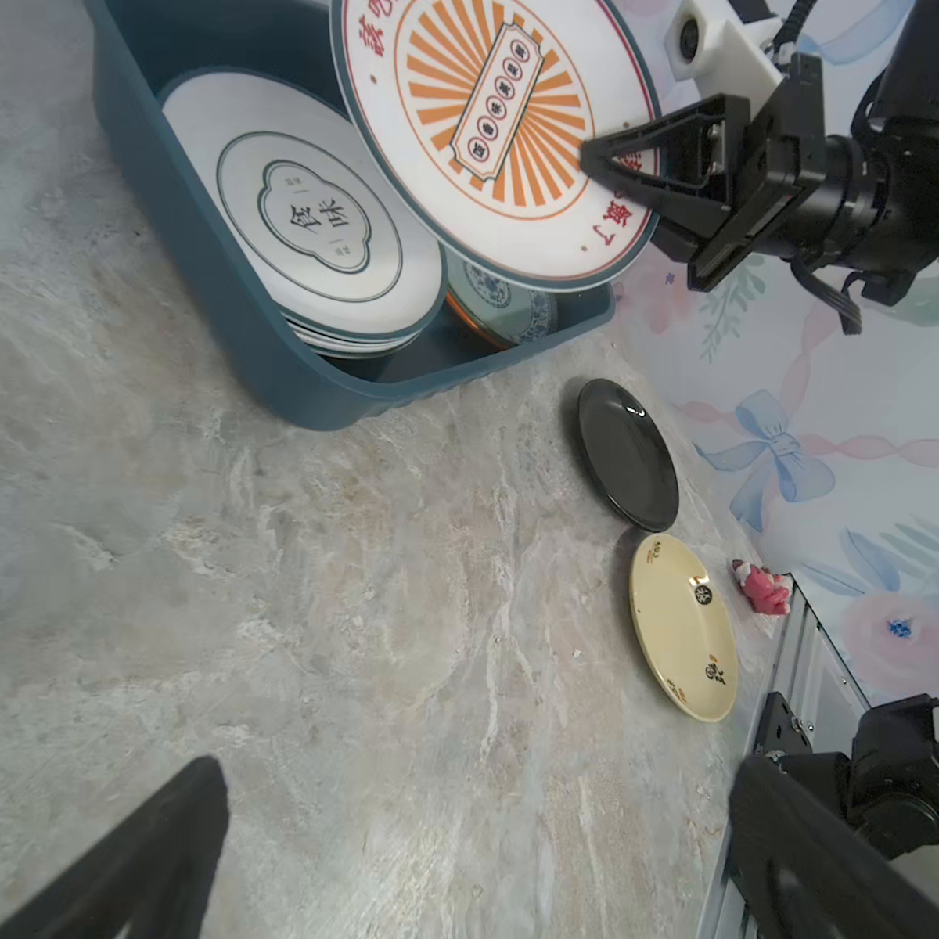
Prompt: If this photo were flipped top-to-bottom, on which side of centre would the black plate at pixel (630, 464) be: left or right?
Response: Right

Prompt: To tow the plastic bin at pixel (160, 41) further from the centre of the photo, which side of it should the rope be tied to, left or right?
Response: Left

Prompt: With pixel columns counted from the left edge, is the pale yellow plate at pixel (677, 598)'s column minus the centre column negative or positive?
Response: Positive

